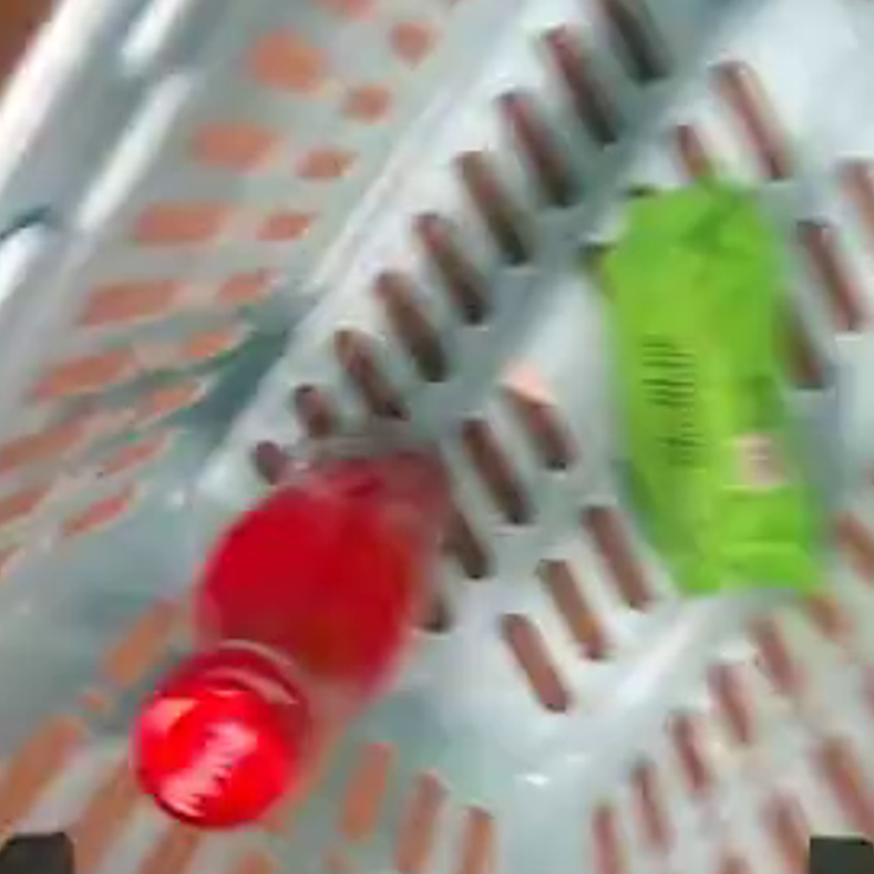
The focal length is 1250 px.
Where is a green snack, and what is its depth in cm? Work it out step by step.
Position in the image: (695, 277)
Endpoints: (681, 192), (733, 587)
Size in pixels = √((733 - 681)² + (587 - 192)²) = 398 px
Real size ≈ 11.3 cm
Depth = focal length × real size / size in pixels = 1250 × 11.3 / 398 = 35.5 cm
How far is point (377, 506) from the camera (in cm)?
30.2
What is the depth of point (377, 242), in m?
0.38
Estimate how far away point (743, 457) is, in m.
0.33
